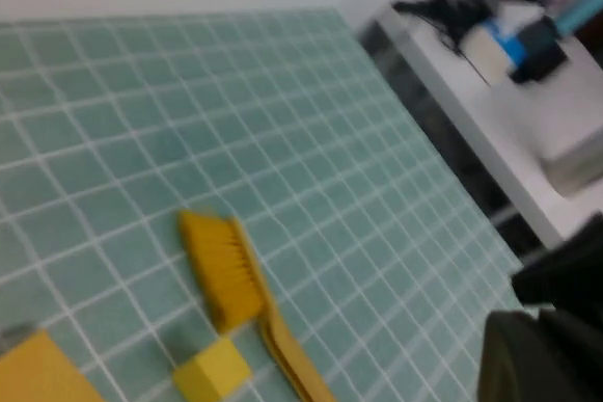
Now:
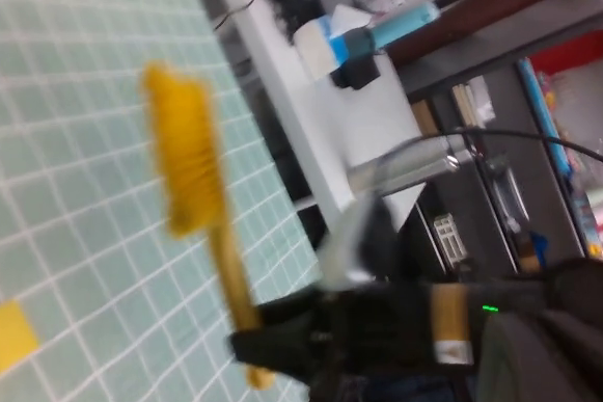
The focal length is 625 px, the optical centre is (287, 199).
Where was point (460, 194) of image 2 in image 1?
out of view
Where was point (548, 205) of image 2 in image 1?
out of view
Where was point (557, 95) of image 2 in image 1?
out of view
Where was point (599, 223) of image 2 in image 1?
out of view
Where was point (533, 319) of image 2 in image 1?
on the gripper
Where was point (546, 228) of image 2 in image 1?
out of view
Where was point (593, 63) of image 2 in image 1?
out of view
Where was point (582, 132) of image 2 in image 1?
out of view
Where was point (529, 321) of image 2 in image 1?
on the gripper
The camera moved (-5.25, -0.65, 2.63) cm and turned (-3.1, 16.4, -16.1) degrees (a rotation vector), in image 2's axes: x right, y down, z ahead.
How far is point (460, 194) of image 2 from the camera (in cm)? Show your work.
Same point in image 1: out of view, so can't triangulate
Estimated depth ~ 200.4 cm
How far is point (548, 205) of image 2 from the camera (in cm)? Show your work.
Same point in image 1: out of view, so can't triangulate
Estimated depth ~ 204.8 cm
